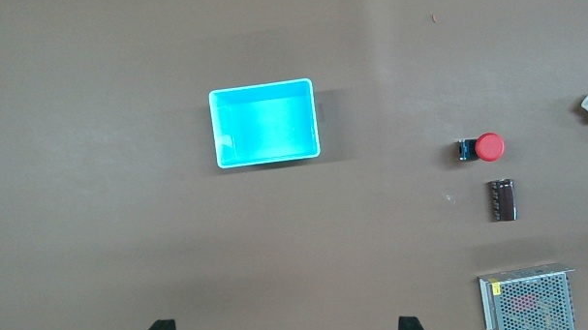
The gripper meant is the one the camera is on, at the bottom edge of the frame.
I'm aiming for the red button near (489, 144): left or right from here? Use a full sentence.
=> With respect to the fingers, the red button near (489, 144) is located on the right.
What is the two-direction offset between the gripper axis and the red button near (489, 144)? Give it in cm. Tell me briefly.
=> You'd move 24.5cm right and 8.7cm up.
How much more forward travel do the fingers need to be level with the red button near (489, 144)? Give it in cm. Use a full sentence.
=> To be level with the red button near (489, 144), the gripper must still advance 34.3cm.
